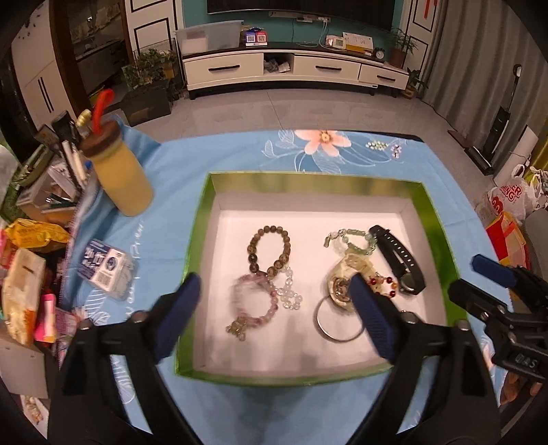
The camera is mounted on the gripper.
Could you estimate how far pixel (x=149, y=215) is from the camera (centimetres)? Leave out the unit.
27.7
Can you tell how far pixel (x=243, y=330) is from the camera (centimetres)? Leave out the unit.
19.3
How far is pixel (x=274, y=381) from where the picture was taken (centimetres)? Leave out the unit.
12.1
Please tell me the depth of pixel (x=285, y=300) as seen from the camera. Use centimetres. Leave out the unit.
21.7
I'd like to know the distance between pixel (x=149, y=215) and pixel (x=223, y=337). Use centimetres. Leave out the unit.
20.6
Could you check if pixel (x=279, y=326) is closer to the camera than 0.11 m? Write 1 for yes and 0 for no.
0
